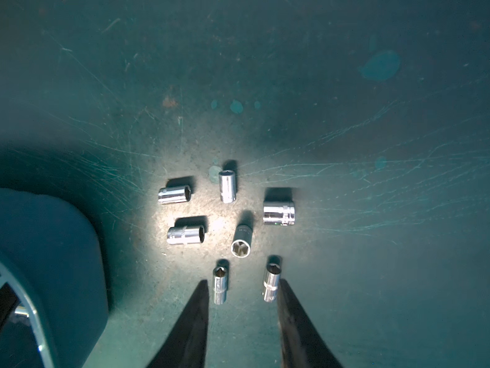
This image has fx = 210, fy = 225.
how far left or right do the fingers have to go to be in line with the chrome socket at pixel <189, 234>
left: 4.1 cm
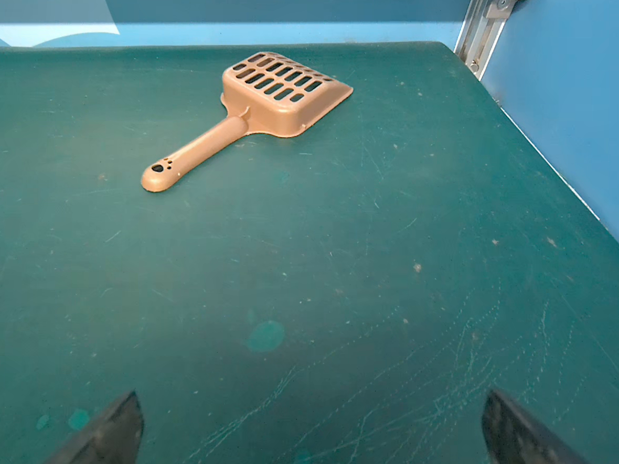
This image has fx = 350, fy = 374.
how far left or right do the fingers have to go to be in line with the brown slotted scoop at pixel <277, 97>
left: 3.0 cm
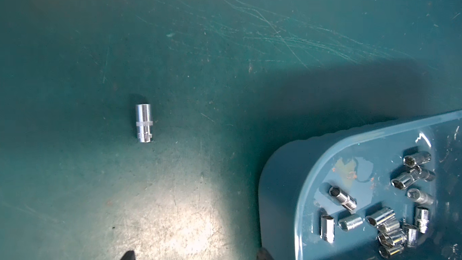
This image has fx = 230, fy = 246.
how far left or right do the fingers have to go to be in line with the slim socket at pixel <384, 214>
right: 19.4 cm
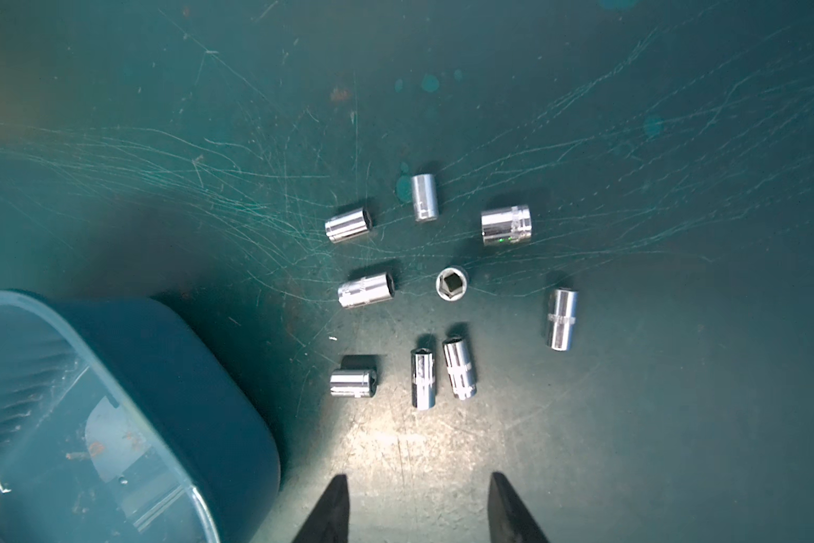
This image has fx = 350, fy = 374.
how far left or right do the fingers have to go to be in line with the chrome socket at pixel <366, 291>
left: 2.6 cm
